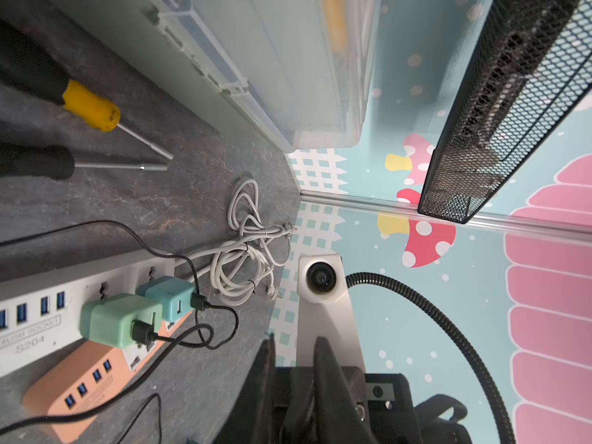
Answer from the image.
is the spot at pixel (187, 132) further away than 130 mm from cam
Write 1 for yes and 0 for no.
1
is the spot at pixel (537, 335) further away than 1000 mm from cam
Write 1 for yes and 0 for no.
0
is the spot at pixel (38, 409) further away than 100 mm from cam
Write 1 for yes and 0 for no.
1
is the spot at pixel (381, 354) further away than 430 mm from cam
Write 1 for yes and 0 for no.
1
